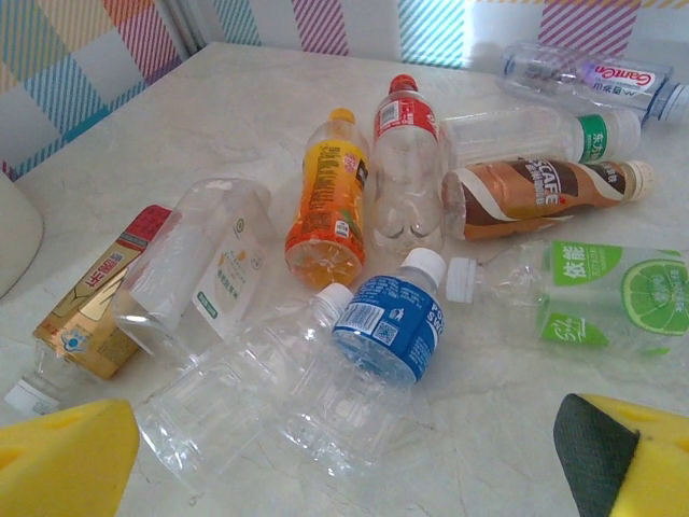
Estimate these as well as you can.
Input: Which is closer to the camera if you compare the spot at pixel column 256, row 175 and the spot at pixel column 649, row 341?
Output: spot at pixel column 649, row 341
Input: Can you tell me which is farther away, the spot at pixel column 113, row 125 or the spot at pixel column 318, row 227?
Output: spot at pixel column 113, row 125
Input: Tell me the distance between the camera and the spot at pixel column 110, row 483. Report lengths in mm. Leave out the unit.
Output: 84
